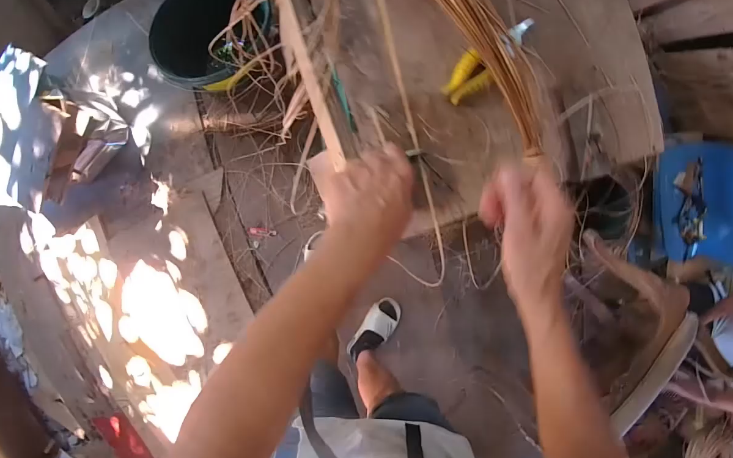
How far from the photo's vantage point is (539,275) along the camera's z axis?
0.276 metres

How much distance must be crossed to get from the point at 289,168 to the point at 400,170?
0.870 metres

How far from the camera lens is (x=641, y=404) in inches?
27.97

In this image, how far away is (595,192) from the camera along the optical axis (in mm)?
1340

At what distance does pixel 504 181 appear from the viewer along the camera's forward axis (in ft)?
0.973

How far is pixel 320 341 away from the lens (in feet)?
0.881

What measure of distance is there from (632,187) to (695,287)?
0.567m

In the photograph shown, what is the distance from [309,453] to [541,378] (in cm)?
36.8

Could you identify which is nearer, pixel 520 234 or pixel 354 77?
pixel 520 234

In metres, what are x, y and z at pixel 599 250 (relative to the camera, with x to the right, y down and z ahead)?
(0.631, 0.035, 0.889)

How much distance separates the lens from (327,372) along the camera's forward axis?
0.692 m

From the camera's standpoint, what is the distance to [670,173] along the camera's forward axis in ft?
3.647

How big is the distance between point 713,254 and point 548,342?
1.671 m

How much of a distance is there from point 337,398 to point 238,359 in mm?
491

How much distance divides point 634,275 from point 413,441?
75.6 centimetres

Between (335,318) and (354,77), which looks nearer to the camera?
(335,318)

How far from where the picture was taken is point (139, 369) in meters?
1.202

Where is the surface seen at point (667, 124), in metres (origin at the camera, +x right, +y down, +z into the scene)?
(1.366, -0.591, 1.315)

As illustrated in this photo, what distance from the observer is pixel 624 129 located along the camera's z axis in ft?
1.489

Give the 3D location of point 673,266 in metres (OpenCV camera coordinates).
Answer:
(1.519, 0.106, 1.416)
